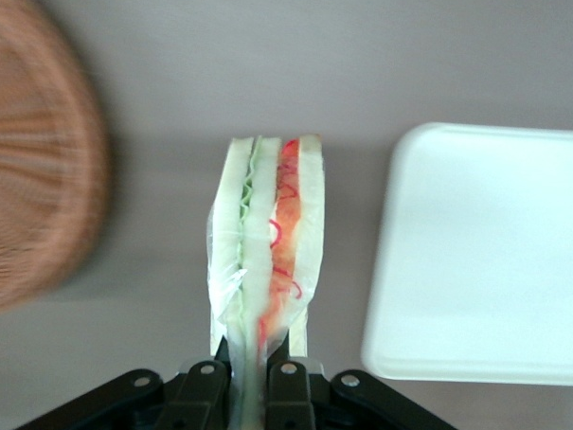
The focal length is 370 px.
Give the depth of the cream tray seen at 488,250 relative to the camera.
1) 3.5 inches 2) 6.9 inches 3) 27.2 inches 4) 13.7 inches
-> 4)
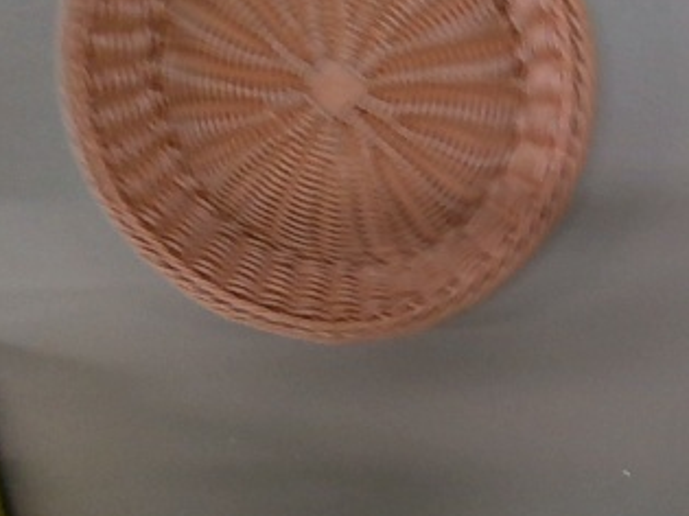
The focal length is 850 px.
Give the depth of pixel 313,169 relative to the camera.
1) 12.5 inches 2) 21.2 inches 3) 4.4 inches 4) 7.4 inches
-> 2)
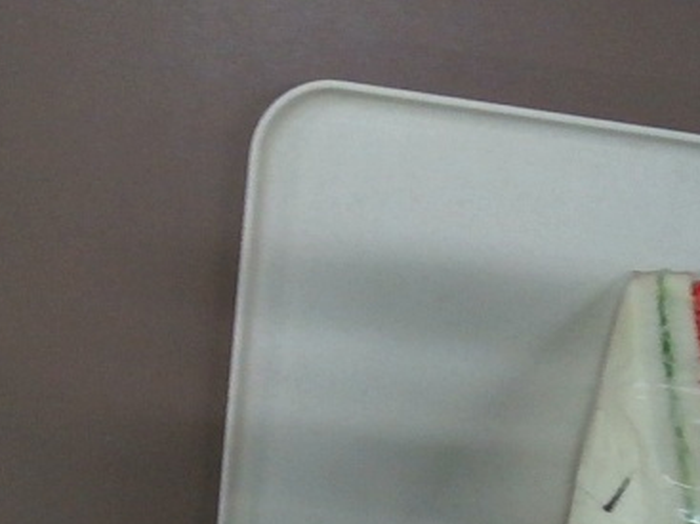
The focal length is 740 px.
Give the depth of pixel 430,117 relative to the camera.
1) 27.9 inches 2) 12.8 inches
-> 2)
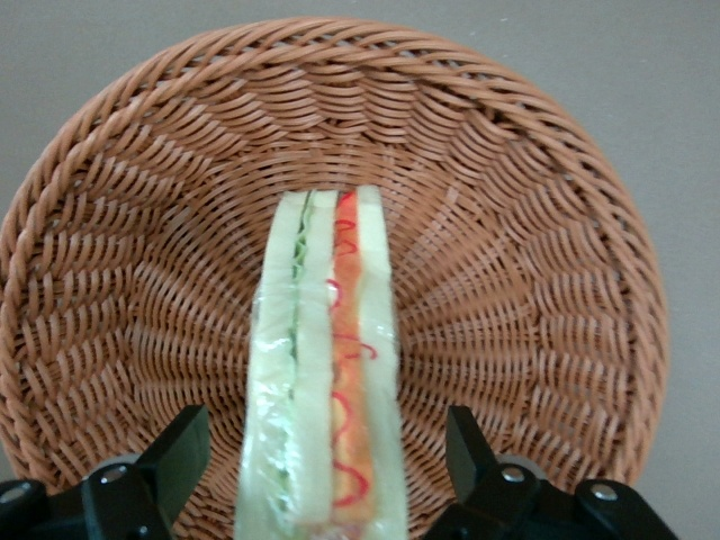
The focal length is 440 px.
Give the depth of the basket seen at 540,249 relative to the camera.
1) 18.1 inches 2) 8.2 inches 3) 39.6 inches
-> 2)
